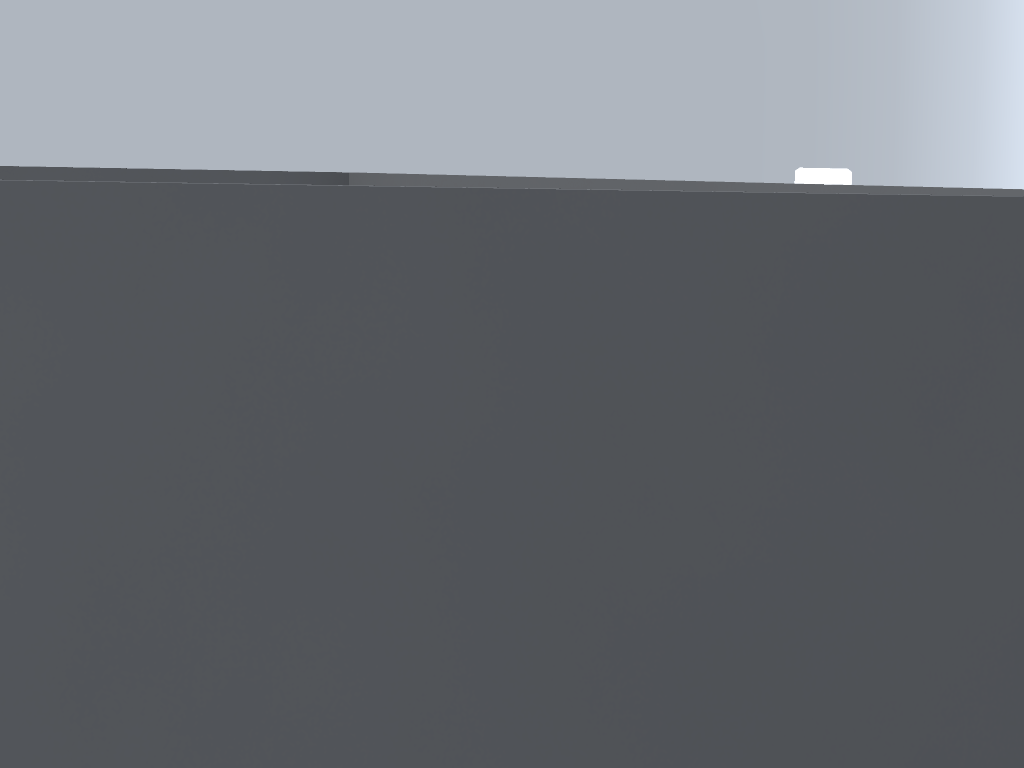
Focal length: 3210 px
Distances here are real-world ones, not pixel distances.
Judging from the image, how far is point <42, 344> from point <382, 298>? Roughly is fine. 5 centimetres
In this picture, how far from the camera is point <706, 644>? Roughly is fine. 50 centimetres
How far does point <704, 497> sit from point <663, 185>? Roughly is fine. 48 centimetres
